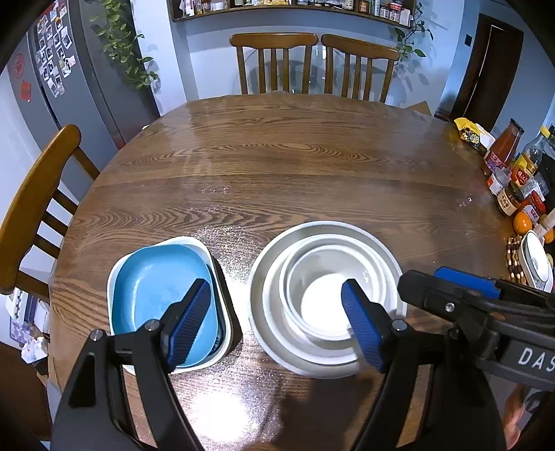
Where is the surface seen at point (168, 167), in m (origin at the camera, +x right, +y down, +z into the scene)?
(-0.199, -0.106, 0.337)

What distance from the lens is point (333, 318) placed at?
0.185m

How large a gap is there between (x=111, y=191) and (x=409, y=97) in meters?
1.674

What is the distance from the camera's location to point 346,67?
0.860 metres

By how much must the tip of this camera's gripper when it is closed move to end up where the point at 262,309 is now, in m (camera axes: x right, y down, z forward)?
(-0.013, 0.031, 0.029)

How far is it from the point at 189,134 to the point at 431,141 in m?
0.566

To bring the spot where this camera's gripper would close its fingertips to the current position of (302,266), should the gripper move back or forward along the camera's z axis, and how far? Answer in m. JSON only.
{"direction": "forward", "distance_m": 0.049}

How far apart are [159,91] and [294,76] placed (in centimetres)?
83.0

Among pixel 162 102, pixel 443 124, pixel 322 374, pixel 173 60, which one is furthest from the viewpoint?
pixel 162 102

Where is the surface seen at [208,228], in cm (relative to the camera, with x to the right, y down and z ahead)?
(-9.1, 0.3, 26.5)

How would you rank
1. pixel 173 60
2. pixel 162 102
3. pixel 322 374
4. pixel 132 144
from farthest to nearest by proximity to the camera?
1. pixel 162 102
2. pixel 173 60
3. pixel 132 144
4. pixel 322 374

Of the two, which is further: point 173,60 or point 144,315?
point 173,60

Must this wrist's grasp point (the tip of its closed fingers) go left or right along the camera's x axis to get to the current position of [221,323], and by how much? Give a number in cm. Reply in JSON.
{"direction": "left", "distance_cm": 5.4}

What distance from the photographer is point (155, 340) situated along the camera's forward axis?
62 mm

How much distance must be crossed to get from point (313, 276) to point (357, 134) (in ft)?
1.062

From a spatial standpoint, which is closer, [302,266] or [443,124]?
[302,266]

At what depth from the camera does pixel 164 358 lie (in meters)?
0.059

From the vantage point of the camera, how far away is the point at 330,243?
181 millimetres

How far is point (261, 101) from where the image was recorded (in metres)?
0.463

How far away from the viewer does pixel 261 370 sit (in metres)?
0.175

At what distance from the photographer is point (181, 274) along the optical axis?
210 millimetres

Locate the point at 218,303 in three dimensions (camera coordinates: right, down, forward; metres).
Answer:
(-0.060, 0.076, 0.196)

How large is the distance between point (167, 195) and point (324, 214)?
23.8 cm

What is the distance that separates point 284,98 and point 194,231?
16.37 inches

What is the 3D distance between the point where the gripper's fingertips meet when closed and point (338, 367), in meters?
0.086

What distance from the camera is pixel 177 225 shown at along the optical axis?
268 millimetres

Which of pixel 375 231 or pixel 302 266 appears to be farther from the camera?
pixel 375 231
